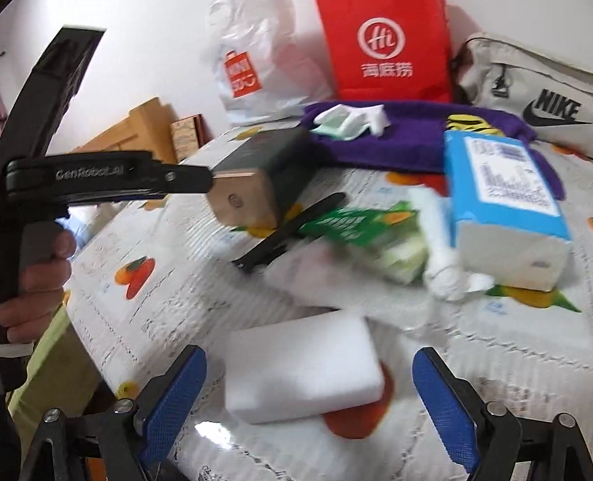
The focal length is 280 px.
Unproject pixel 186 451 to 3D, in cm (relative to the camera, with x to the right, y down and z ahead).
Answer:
(-7.1, 12.7, 12.7)

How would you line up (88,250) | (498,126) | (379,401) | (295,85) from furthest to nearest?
(295,85)
(88,250)
(498,126)
(379,401)

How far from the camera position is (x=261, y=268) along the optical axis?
236 mm

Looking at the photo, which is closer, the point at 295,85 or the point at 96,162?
the point at 96,162

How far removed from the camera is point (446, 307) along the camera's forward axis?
164 millimetres

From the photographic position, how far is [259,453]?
0.12 meters

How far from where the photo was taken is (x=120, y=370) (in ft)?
0.60

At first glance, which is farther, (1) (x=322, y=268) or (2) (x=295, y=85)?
(2) (x=295, y=85)

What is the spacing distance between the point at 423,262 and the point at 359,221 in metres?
0.06

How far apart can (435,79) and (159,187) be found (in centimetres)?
48.2

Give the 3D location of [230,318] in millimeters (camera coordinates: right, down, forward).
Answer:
(-51, 58, 203)

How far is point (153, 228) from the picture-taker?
0.35 metres

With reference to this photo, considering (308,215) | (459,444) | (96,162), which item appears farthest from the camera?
(308,215)

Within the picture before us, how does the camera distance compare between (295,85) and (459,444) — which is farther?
(295,85)

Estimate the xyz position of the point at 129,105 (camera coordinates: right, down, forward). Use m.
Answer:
(-0.756, -0.633, 1.005)

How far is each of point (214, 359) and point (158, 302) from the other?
93 millimetres

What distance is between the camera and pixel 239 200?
0.27 metres

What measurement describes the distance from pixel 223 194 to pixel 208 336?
0.14m

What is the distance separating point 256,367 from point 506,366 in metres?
0.15

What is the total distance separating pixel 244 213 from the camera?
278 mm

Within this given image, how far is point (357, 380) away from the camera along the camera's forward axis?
0.389 feet

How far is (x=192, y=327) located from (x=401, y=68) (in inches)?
20.26

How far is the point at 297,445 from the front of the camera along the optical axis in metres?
0.12
